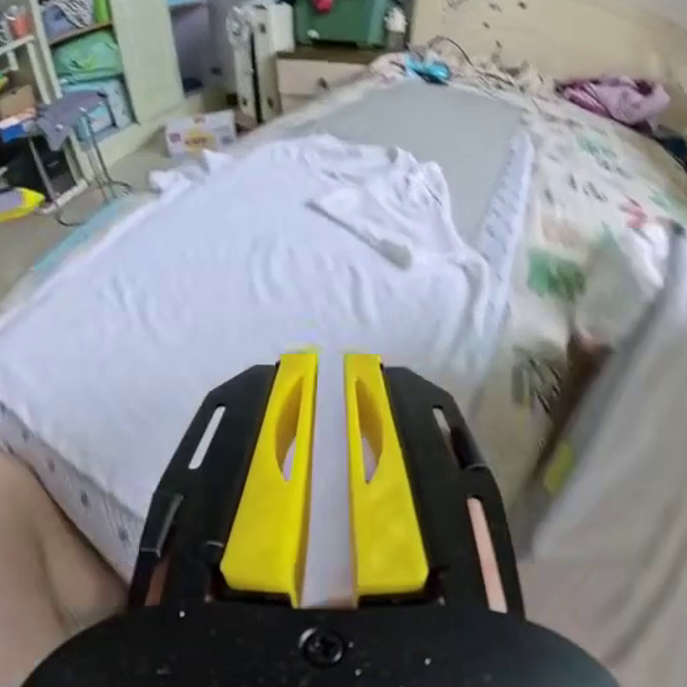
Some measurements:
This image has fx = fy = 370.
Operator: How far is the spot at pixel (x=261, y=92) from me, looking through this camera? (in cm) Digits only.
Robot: 176.6
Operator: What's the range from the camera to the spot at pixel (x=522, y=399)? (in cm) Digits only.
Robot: 33.7
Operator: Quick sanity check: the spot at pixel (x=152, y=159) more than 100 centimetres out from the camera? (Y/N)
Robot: Y.
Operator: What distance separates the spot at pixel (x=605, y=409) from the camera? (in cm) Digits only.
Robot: 20.0
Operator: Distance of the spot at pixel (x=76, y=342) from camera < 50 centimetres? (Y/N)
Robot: Y.
